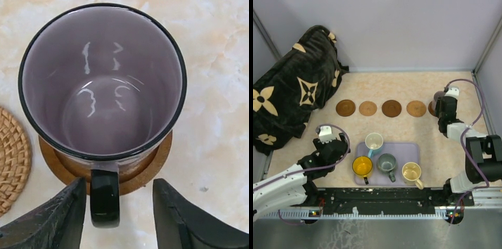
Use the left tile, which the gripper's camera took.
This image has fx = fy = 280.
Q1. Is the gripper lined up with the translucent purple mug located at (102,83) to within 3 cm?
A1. Yes.

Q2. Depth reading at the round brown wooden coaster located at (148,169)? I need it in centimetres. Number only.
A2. 22.1

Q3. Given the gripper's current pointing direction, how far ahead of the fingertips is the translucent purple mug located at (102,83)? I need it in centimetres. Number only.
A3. 8.5

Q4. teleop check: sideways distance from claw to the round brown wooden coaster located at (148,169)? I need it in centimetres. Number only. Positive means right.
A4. +2.1

